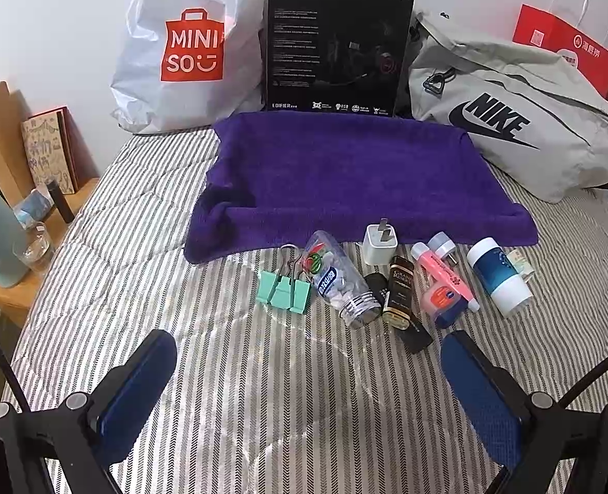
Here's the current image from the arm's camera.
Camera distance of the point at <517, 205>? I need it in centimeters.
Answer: Close to 30.0 centimeters.
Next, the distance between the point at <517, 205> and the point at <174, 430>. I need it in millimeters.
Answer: approx 395 millimeters
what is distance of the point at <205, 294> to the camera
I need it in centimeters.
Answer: I'd say 26.3 centimeters.
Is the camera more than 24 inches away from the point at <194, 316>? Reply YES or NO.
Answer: NO
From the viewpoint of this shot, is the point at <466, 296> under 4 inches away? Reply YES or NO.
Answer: NO
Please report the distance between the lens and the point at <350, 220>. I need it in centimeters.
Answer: Estimated at 28.4 centimeters.
